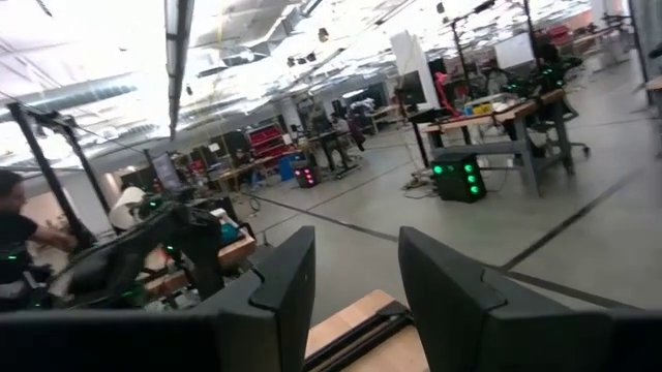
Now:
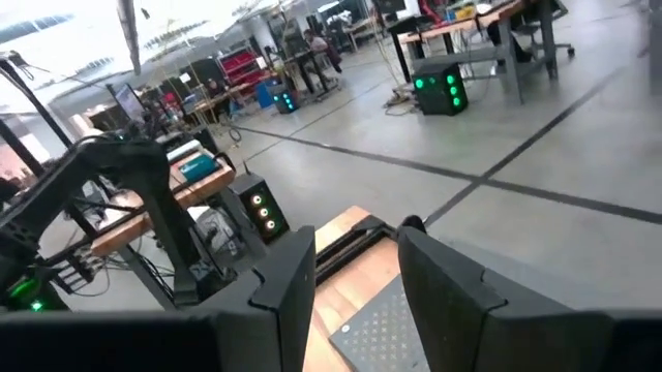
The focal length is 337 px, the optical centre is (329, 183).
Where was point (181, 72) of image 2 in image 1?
[211, 142]
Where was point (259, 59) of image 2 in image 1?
[285, 135]
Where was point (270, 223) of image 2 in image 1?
hidden
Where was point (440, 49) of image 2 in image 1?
[457, 138]
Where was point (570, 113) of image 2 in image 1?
[591, 209]
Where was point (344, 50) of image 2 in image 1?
[366, 132]
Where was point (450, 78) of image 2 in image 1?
[468, 166]
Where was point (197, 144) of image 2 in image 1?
[222, 212]
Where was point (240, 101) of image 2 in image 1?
[262, 173]
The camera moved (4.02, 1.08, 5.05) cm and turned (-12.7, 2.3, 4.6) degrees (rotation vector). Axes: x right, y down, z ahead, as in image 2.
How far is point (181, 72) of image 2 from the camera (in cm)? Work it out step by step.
Match in image 1: (211, 142)
Lens distortion: small
Without the rotation = (211, 142) rotated by (12.7, -2.3, -4.6) degrees = (183, 73)
Parallax in x = 183 − 181 = 2 px, too small to triangulate
Estimated depth ≈ 484.3 cm
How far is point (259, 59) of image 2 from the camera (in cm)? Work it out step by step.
Match in image 1: (285, 135)
Lens distortion: small
Without the rotation = (285, 135) rotated by (12.7, -2.3, -4.6) degrees = (261, 59)
Parallax in x = 261 − 259 = 2 px, too small to triangulate
Estimated depth ≈ 538.8 cm
